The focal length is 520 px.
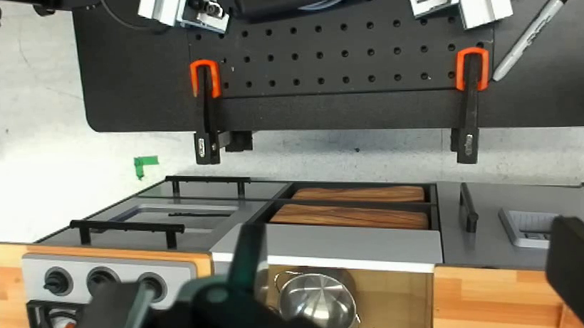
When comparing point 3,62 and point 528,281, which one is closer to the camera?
point 528,281

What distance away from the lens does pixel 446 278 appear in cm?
69.7

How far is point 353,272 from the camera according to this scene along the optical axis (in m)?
0.830

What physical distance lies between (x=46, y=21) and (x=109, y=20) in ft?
3.042

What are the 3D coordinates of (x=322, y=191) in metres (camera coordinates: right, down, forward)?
(0.074, 0.066, 1.226)

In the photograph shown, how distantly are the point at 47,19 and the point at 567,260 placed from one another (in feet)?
4.924

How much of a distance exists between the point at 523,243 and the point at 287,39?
49.4 centimetres

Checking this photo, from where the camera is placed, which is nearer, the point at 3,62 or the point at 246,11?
the point at 246,11

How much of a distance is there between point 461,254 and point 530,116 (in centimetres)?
30.9

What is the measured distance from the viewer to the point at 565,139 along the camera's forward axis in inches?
46.12

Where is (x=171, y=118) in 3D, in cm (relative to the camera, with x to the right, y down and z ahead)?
(-13.8, -5.2, 61.2)

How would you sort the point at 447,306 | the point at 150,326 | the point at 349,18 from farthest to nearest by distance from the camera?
the point at 447,306
the point at 349,18
the point at 150,326

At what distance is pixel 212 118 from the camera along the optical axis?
0.583m

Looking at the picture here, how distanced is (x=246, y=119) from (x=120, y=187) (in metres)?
0.978

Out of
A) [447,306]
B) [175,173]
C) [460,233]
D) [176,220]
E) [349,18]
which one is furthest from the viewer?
[175,173]

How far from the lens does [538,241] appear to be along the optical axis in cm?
77.1

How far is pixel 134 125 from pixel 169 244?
0.271 meters

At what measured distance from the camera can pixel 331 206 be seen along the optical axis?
1087 millimetres

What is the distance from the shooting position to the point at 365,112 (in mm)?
540

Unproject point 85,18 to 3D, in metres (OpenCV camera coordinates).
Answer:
(-0.235, -0.165, 0.618)

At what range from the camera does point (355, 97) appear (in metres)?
0.540

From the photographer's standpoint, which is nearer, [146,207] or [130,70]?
[130,70]

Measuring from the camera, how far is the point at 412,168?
4.125 feet
